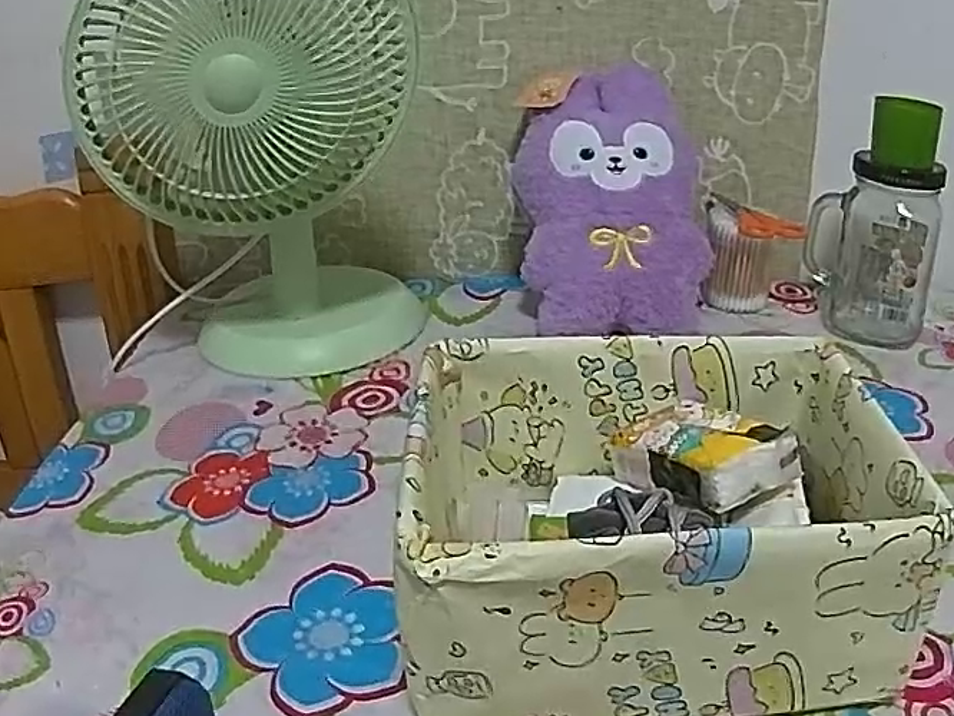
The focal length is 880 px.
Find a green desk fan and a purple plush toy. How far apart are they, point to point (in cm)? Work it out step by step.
Green desk fan: pixel (245, 37), depth ≈ 43.8 cm
Purple plush toy: pixel (603, 173), depth ≈ 62.4 cm
Difference in the image plane ≈ 21.0 cm
Depth difference = 62.4 - 43.8 = 18.6 cm
Straight-line distance = sqrt(difference in the image plane^2 + depth difference^2) = sqrt(21.0^2 + 18.6^2) = 28.1 cm
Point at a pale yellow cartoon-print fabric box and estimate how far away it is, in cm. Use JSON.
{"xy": [729, 619], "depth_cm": 30.3}
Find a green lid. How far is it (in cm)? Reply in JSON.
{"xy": [906, 128], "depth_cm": 58.2}
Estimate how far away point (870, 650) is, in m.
0.320
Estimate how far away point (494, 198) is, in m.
0.735
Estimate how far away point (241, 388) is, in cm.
57.7
